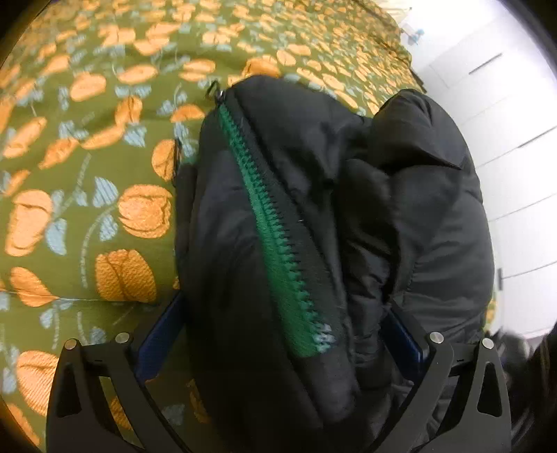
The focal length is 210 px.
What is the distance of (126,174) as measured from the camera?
4.03 inches

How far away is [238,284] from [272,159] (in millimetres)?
64

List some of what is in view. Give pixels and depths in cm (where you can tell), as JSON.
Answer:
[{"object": "black puffer jacket", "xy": [400, 216]}, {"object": "green zipper", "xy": [279, 244], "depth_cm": 8.5}]

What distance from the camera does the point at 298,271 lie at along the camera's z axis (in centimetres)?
7.9

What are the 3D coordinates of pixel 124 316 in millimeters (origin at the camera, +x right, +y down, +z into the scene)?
(-88, 49, 94)

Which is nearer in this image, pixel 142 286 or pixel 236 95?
pixel 142 286

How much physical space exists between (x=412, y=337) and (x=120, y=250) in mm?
142

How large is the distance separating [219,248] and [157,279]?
0.151 ft

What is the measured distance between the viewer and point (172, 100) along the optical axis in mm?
140

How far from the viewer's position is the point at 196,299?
8.8cm

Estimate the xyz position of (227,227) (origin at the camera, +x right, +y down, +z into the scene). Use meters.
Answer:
(-0.021, -0.002, 0.090)

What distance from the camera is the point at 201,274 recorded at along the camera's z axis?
0.087m

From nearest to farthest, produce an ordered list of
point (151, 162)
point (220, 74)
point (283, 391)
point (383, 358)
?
point (283, 391) → point (383, 358) → point (151, 162) → point (220, 74)

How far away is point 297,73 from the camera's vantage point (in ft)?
0.735

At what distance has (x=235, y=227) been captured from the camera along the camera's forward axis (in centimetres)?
9.0

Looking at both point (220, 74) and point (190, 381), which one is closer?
point (190, 381)

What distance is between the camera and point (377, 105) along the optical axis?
31.7cm

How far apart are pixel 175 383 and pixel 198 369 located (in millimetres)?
27
